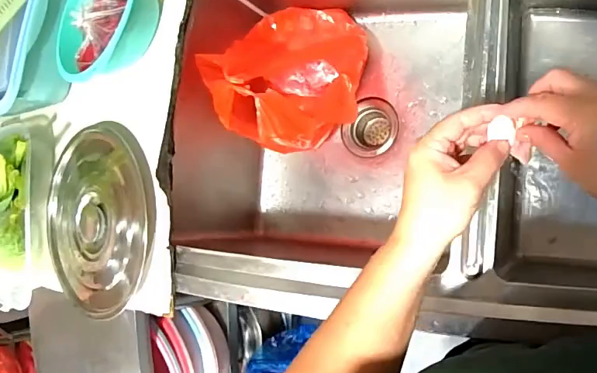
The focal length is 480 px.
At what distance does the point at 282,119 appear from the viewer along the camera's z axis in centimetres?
63.9

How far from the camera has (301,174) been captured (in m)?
0.93

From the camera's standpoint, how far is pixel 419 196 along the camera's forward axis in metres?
0.35

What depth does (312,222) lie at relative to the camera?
925mm

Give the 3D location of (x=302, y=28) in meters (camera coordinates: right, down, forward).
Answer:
(-0.005, -0.290, 0.853)

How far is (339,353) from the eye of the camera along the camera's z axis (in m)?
0.37

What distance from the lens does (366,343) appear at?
35.9 cm

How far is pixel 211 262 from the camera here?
2.243 feet

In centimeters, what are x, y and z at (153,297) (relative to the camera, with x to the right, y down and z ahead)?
(-23.5, 16.3, 71.2)

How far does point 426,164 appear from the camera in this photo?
0.34 metres

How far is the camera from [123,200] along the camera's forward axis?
737mm
